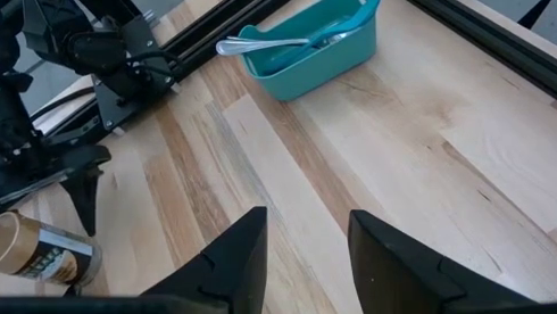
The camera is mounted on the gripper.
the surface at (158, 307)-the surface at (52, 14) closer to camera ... surface at (158, 307)
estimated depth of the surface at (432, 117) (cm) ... 36.9
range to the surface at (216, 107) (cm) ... 49.6
